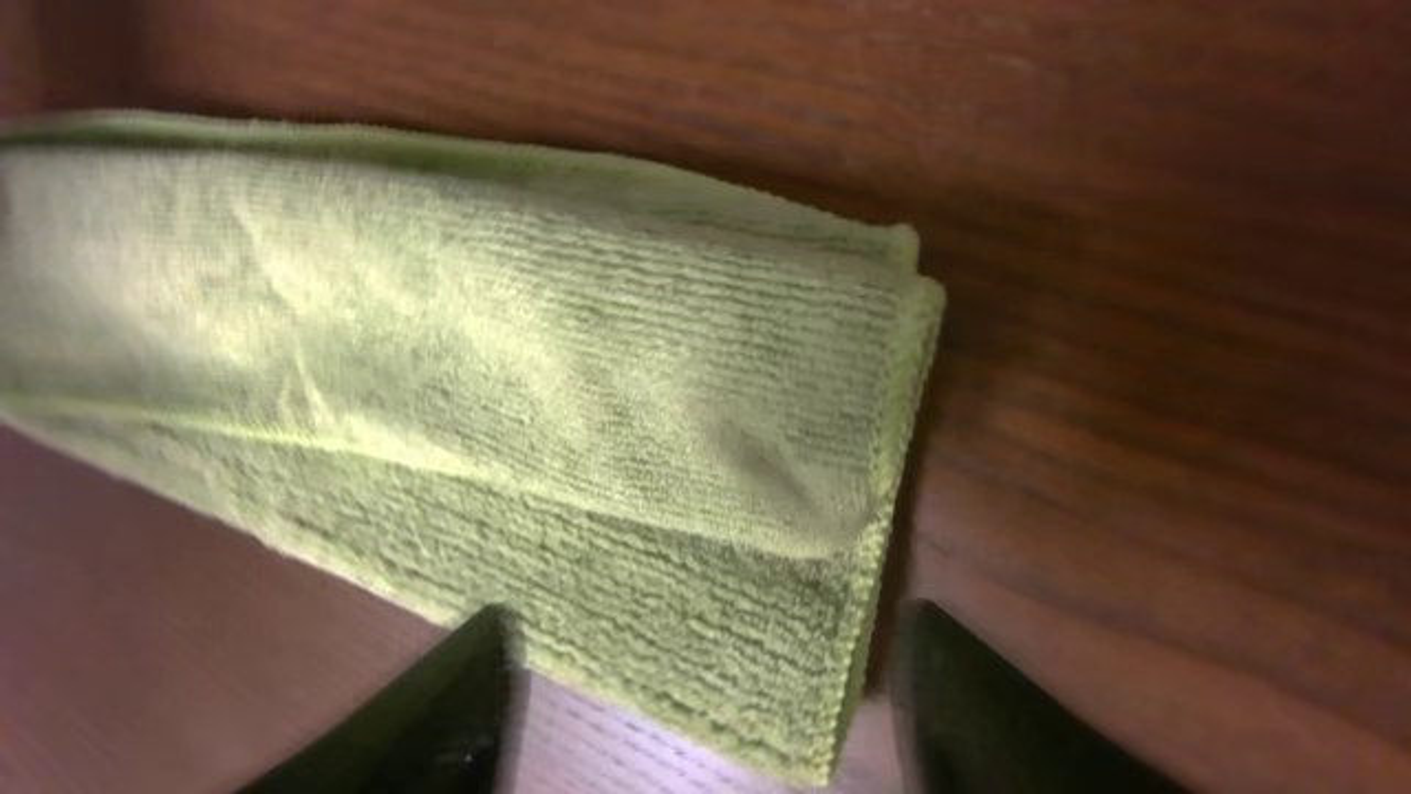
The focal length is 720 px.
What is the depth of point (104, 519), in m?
0.249
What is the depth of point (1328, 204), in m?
0.110
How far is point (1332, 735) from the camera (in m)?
0.114
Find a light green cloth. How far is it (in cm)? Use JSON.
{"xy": [521, 371], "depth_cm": 13.8}
